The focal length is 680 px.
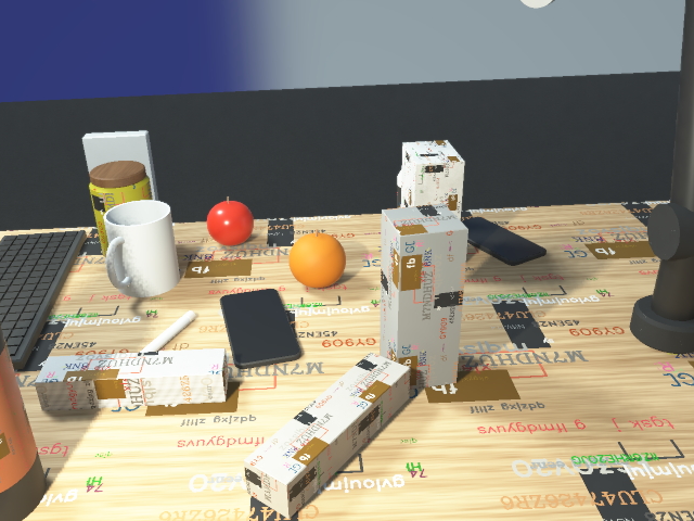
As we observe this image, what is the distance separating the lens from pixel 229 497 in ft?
1.936

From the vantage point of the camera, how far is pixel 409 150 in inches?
36.26

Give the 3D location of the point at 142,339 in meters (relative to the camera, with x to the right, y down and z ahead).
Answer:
(-0.249, 0.096, 0.810)

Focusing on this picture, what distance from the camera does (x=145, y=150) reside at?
233.8 cm

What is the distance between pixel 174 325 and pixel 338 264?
0.742ft

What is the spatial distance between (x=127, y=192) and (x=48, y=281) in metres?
0.164

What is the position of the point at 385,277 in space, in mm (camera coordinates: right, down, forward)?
(40, 17, 707)

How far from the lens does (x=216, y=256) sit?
3.292ft

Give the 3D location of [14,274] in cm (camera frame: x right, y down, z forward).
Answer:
(-46.9, 1.9, 92.6)

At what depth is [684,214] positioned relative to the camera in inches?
28.38

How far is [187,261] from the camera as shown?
0.992 m

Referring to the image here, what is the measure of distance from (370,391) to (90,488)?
273mm

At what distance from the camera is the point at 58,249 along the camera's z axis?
3.263ft

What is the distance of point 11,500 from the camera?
0.551 metres

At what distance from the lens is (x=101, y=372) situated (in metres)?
0.688

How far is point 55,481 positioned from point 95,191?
455mm

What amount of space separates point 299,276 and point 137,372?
271 mm
